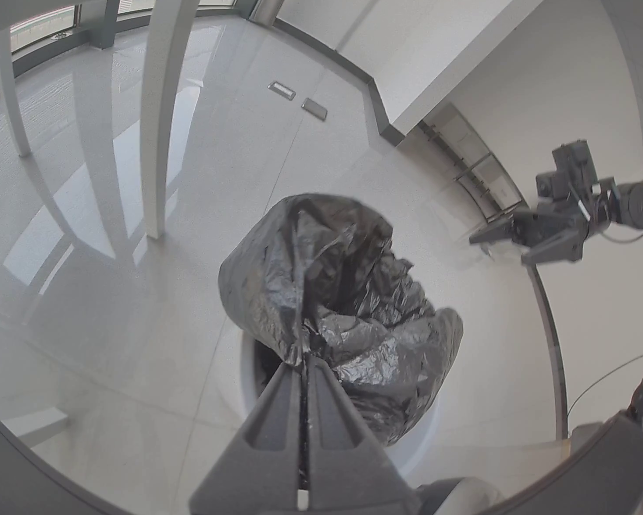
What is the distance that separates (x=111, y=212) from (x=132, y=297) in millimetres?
178

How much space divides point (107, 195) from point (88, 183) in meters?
0.06

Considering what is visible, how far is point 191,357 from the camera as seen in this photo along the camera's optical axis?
0.32 m

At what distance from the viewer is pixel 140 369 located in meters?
0.27

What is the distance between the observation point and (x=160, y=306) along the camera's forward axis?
323 mm

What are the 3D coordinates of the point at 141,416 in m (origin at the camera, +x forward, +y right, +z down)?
(0.235, -0.257, 0.244)

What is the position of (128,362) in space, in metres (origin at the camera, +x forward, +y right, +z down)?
(0.257, -0.286, 0.167)

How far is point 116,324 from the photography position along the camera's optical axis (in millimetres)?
267

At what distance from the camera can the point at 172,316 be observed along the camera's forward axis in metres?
0.33

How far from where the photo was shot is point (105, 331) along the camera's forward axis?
25.2 centimetres

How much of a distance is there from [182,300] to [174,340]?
0.07 meters

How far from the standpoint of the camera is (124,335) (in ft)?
0.89

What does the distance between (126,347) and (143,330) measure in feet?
0.12

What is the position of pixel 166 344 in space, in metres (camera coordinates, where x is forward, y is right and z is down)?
(0.306, -0.245, 0.145)

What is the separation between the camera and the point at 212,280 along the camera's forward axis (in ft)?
1.32

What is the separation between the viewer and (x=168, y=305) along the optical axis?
333 millimetres

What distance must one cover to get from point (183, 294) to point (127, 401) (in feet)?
0.65
